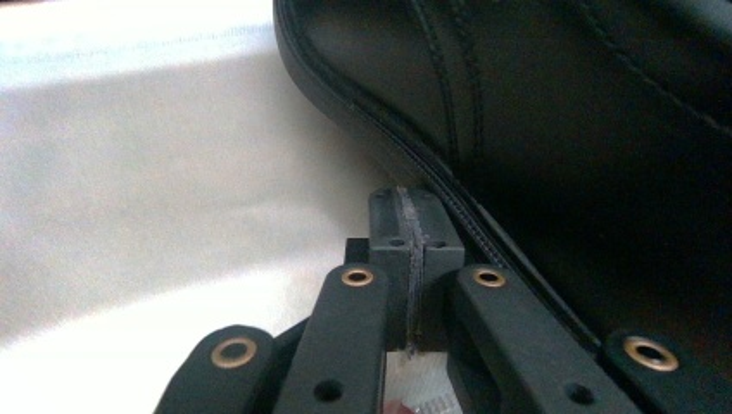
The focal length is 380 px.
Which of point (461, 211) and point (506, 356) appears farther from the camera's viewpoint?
point (461, 211)

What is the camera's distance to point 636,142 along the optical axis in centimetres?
8.7

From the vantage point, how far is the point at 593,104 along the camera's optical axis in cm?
9.0

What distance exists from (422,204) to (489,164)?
2.0 cm

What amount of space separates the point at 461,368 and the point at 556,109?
68 millimetres

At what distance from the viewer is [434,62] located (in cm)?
9.2

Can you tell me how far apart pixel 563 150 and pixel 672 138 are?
0.076 ft

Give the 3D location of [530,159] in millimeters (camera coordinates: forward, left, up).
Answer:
(89, -39, 11)

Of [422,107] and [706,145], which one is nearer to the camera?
[706,145]

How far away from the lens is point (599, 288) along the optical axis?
9.0 centimetres

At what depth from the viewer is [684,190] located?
0.263 feet

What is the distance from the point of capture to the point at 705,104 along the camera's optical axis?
0.254ft

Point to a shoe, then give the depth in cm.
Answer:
(561, 130), 9.7 cm

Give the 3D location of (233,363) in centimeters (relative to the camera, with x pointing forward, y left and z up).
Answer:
(5.5, 2.0, -2.3)

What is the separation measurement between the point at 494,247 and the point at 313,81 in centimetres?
8.2

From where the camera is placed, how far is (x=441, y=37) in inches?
3.46

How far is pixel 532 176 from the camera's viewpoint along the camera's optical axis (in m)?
0.091

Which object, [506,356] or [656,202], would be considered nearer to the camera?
[506,356]
